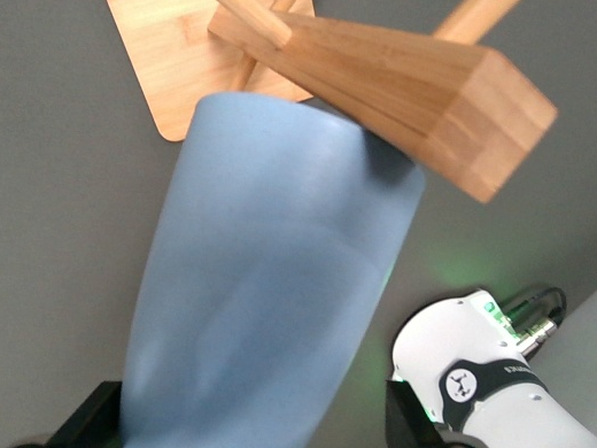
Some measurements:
Which is farther away in this picture, the surface at 460,184 or the surface at 168,46?
The surface at 168,46
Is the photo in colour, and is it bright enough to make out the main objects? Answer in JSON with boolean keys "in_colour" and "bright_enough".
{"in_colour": true, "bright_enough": true}
i need the depth for the surface at 548,415
Approx. 453 mm
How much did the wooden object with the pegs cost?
Can't tell from the photo.
Checking: how far is the cup seen at 273,295 from my camera right now?
Approx. 114 mm
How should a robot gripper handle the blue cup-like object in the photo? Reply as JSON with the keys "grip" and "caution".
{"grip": "hold it gently but firmly around its sides", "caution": "avoid knocking it against the wooden object at its end"}
